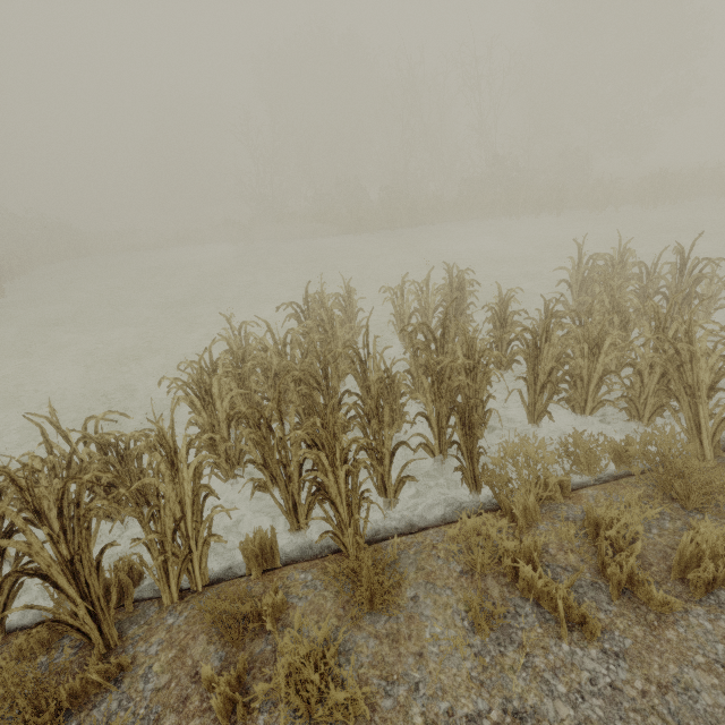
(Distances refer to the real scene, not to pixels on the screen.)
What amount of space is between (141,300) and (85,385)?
28.0 ft

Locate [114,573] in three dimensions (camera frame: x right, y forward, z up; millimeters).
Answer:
(-2036, 2982, -1738)

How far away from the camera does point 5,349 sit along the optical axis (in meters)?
12.6

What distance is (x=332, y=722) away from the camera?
2354mm

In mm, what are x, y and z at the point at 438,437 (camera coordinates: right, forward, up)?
(1015, 4812, -1000)

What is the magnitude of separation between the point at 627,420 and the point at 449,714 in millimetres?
4680

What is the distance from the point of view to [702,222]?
16266 mm

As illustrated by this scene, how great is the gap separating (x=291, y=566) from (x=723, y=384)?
23.0 ft

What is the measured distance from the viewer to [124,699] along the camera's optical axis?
107 inches

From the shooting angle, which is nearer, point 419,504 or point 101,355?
point 419,504

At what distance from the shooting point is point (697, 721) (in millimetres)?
2254

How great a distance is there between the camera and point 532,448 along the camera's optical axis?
3967 mm

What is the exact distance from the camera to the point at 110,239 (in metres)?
32.6

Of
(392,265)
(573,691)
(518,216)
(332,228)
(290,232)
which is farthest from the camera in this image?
(290,232)

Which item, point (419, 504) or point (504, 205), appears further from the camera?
point (504, 205)

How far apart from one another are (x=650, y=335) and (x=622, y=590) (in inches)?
117

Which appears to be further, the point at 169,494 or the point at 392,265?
the point at 392,265

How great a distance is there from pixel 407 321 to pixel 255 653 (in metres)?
6.40

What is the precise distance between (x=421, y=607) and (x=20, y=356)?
1483 centimetres

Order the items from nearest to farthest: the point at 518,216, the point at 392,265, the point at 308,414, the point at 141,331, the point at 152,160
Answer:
the point at 308,414 → the point at 141,331 → the point at 392,265 → the point at 518,216 → the point at 152,160

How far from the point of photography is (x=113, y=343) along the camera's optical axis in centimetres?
1189

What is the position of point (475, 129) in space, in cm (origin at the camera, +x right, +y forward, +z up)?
(835, 2684, 1724)

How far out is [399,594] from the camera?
3.17 metres
